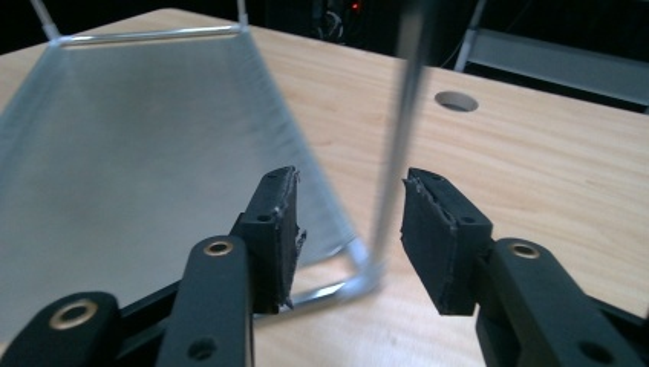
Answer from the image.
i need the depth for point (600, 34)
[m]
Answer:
1.361 m
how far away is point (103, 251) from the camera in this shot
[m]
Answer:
0.214 m
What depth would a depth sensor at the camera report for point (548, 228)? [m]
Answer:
0.244 m
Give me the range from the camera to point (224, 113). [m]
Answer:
0.345 m
